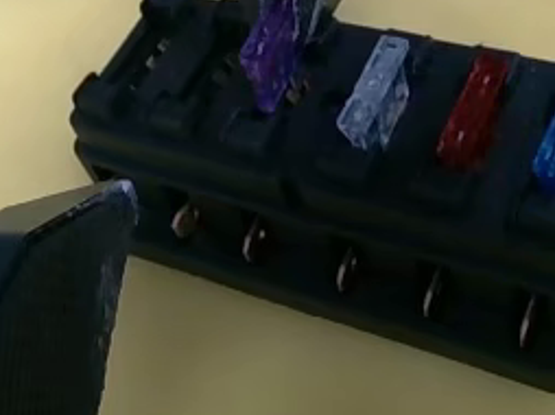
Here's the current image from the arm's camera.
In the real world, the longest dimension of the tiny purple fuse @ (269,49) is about 0.017 m.
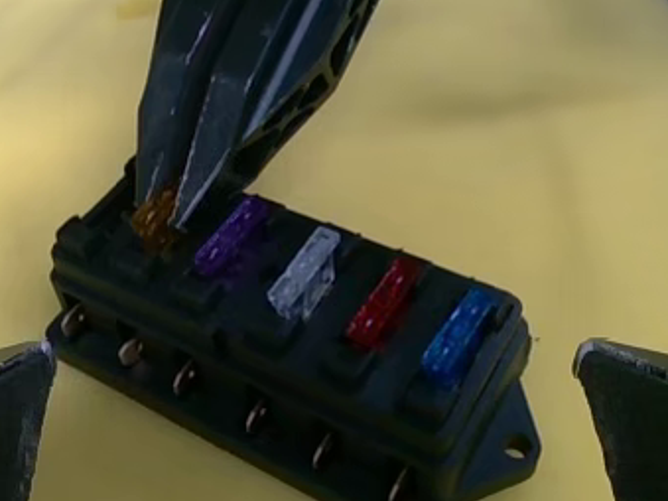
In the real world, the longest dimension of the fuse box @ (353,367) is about 0.101 m.
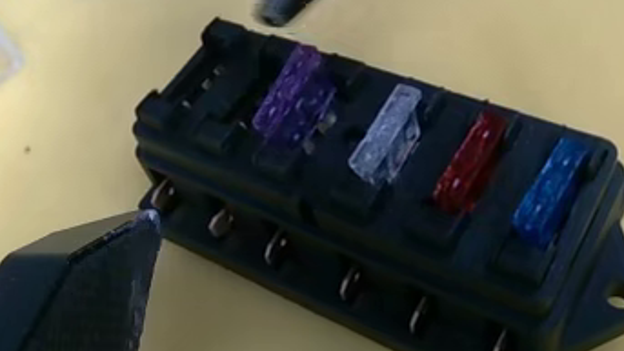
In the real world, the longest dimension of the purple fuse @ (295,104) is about 0.020 m.
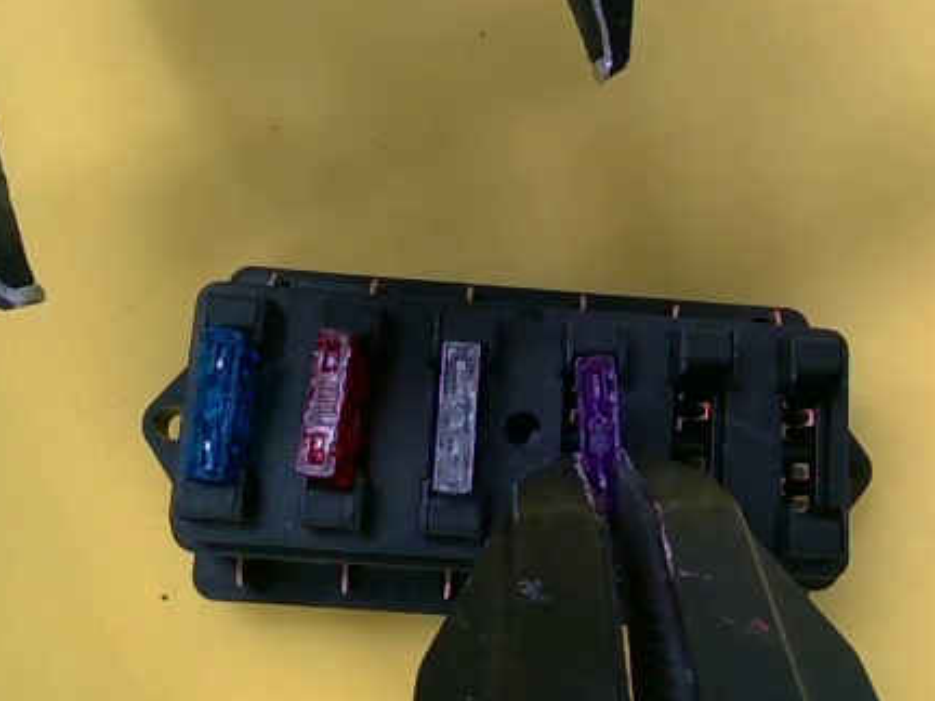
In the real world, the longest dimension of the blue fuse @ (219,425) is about 0.020 m.
